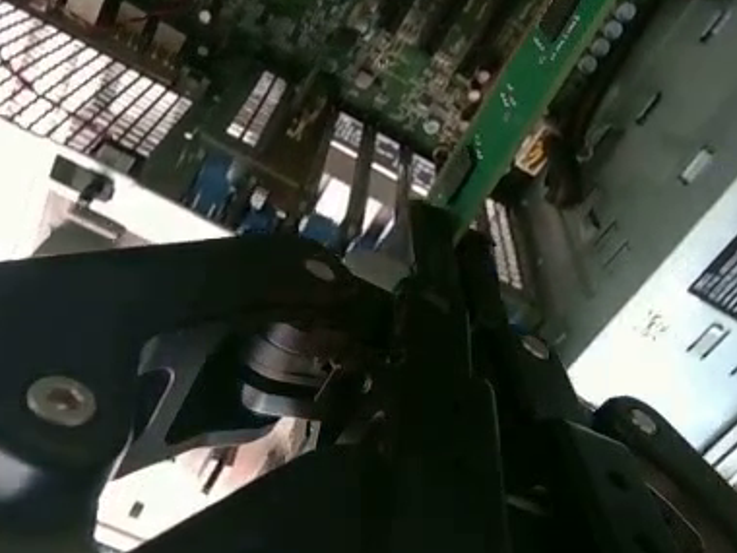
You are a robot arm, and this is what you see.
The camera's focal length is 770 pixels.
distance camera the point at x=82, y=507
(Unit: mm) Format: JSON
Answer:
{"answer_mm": 73}
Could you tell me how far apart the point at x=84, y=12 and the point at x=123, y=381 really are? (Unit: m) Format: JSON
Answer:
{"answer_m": 0.299}
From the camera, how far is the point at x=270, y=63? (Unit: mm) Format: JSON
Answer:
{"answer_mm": 369}
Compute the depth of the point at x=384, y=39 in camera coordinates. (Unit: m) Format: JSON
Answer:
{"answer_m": 0.360}
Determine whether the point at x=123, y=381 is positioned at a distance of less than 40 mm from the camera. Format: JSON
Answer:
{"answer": false}
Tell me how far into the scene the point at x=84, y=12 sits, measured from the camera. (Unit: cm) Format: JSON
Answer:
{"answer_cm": 33.5}
